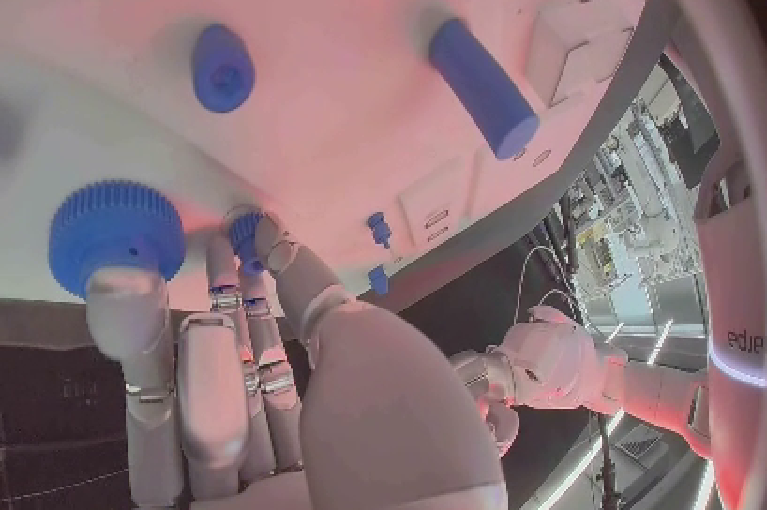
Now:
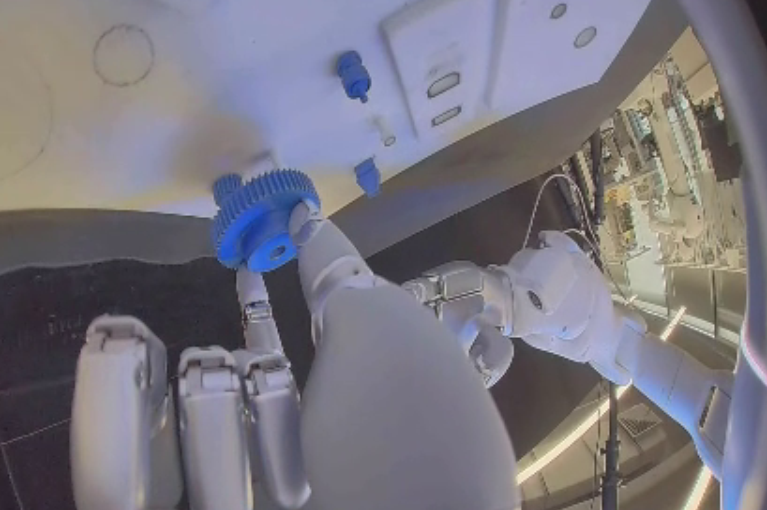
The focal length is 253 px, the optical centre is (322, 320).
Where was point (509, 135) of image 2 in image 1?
[486, 226]
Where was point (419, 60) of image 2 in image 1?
[421, 211]
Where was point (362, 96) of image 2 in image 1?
[386, 243]
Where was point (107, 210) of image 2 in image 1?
[185, 314]
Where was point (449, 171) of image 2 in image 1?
[438, 260]
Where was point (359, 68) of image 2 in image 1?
[383, 224]
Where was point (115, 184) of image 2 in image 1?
[200, 297]
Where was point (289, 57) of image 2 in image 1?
[340, 221]
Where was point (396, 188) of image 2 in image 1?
[398, 281]
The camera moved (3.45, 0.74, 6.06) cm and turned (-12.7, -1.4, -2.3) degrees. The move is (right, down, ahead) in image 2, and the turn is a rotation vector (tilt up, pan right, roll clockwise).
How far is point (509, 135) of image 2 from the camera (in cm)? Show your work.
Same point in image 1: (486, 226)
Lens distortion: too large to triangulate
Depth ~ 22.5 cm
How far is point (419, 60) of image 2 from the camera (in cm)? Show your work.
Same point in image 1: (421, 211)
Lens distortion: too large to triangulate
Depth ~ 10.4 cm
